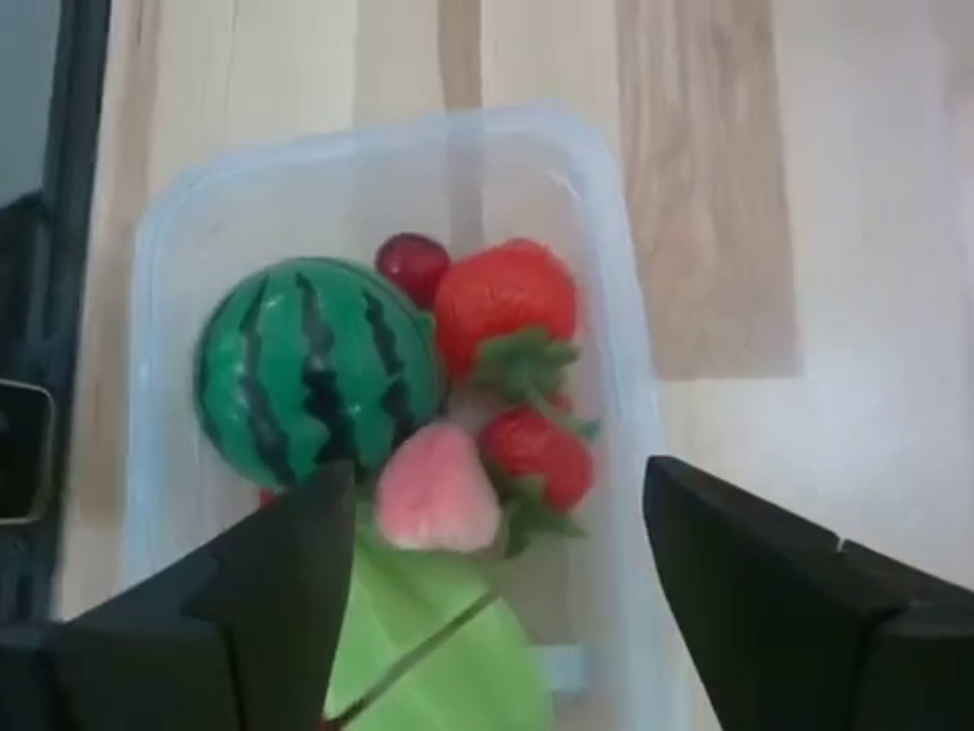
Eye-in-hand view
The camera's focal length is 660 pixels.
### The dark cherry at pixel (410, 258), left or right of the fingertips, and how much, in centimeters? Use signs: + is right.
-1.9

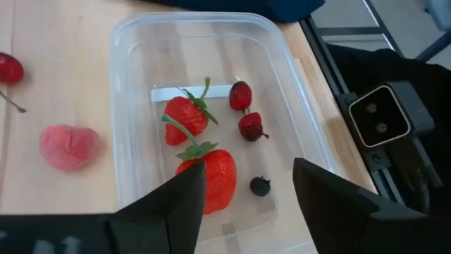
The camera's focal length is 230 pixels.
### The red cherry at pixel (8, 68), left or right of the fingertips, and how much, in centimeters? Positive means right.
-16.5

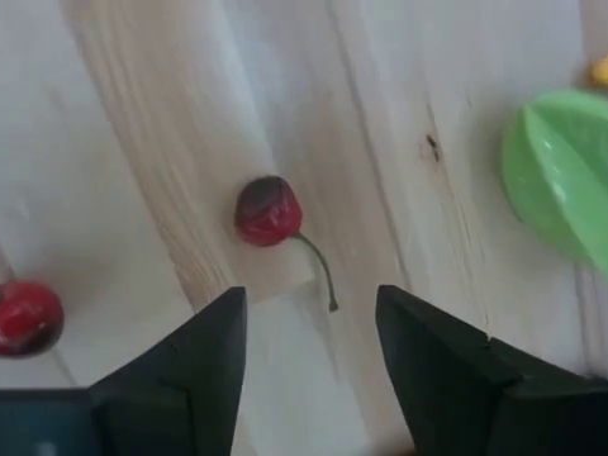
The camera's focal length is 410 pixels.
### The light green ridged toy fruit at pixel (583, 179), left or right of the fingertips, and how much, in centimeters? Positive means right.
9.2

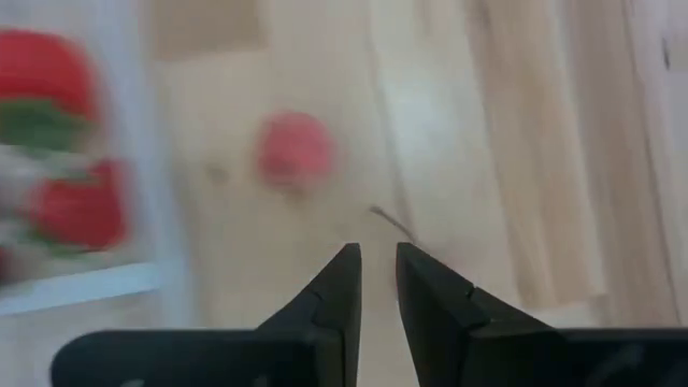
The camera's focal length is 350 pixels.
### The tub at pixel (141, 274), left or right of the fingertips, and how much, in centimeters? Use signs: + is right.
-9.5

